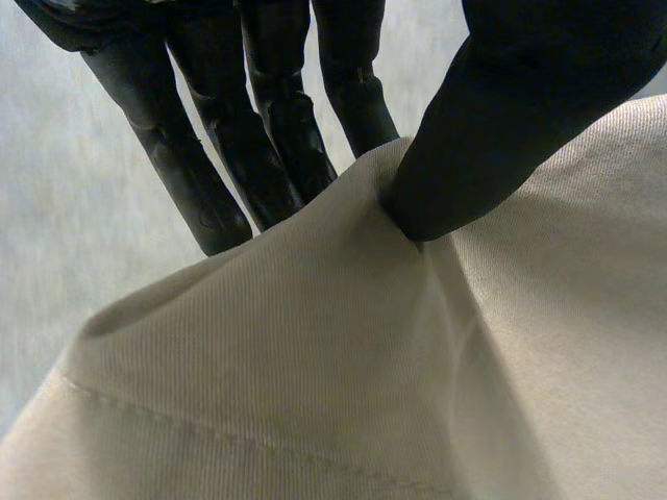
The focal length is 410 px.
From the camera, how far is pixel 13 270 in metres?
0.606

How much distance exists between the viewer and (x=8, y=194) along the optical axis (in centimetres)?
59.8

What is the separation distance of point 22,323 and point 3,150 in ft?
0.847

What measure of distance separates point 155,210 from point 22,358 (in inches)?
11.74

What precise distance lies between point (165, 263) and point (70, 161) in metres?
0.211

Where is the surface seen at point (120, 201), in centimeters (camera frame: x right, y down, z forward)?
(-34.9, -8.5, 66.3)

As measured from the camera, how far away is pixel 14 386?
0.613 meters

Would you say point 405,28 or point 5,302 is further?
point 405,28

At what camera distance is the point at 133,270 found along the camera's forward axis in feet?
2.217

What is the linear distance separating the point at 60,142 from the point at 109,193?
0.327ft

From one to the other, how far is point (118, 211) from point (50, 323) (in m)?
0.200

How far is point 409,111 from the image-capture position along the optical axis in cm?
89.8

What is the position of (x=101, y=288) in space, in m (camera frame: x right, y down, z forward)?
(-0.376, 0.056, 0.657)

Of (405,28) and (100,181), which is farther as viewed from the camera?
(405,28)

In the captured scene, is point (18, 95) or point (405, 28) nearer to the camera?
point (18, 95)

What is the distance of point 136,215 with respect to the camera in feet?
2.210

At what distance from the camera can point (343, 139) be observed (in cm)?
83.2

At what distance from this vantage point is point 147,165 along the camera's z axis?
2.221 feet

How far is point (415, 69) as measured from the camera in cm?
90.1

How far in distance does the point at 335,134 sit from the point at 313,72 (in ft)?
0.414

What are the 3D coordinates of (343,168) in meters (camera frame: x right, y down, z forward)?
(0.018, -0.174, 0.835)
